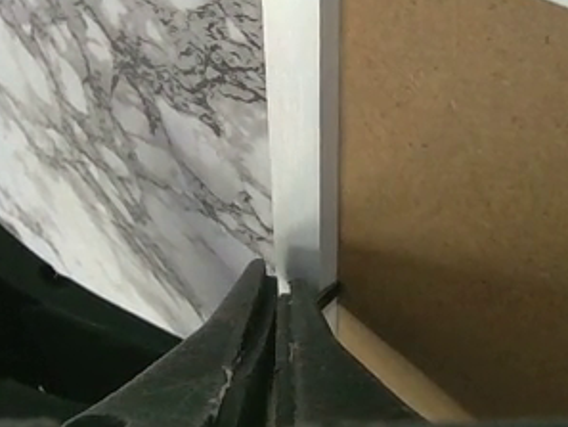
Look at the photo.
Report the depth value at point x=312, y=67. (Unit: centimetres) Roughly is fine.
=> Roughly 12 centimetres.
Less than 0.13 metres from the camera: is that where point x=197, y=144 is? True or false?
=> False.
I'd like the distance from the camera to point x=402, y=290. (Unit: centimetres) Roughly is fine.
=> Roughly 13 centimetres.
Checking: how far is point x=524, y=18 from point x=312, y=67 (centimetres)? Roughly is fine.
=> Roughly 4 centimetres.
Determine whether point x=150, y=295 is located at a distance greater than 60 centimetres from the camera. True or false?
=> False.
